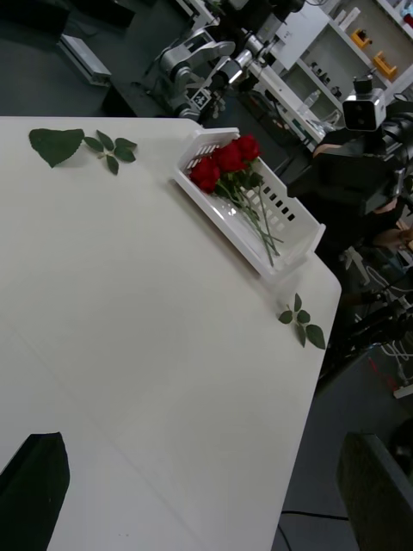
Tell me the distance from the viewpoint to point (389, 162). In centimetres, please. 43.0 cm
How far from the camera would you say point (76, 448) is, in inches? 13.4 in
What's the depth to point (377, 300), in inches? 45.0 in
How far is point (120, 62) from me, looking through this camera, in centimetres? 293.2 cm
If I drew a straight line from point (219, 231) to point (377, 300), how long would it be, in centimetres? 68.8 cm
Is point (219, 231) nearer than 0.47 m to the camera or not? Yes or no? No
